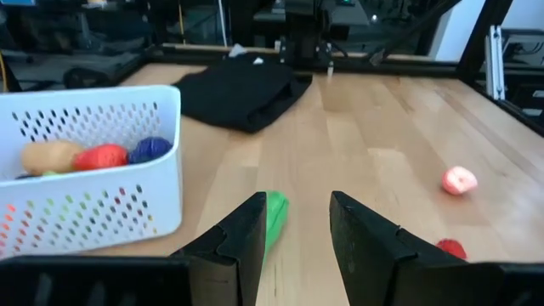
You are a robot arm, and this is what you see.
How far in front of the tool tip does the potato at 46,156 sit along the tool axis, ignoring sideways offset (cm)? approximately 15.6 centimetres
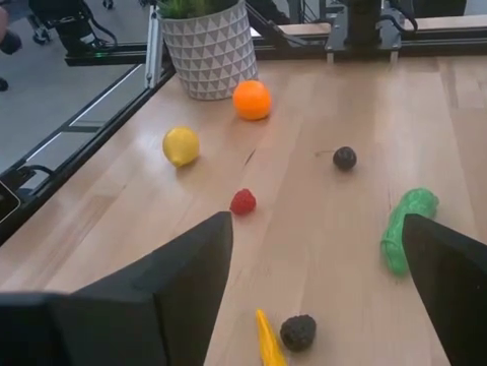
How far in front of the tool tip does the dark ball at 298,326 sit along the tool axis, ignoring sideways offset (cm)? approximately 8.3 centimetres
